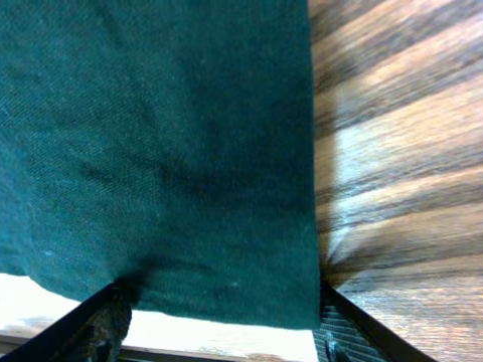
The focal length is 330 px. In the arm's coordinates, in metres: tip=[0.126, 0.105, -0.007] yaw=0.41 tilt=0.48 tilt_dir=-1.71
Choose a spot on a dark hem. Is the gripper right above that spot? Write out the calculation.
Dark hem: pixel (202, 292)
Going straight down, the gripper lands at: (222, 289)
Error right in the picture ~ -0.006 m
Error up in the picture ~ -0.005 m
Picture right, in the arm's axes = (cos(yaw), sin(yaw)) = (cos(0.41), sin(0.41)) = (0.917, 0.399)
Picture up, in the arm's axes = (-sin(yaw), cos(yaw)) = (-0.399, 0.917)
Move = error right * picture right + error up * picture up = -0.006 * (0.917, 0.399) + (-0.005) * (-0.399, 0.917) = (-0.004, -0.007) m
Goal = tip + move = (0.126, 0.105) + (-0.004, -0.007) = (0.122, 0.098) m
Length of the move = sqrt((-0.004)**2 + (-0.007)**2) = 0.008 m
Lined up (within 0.02 m)? 0.008 < 0.02, so yes
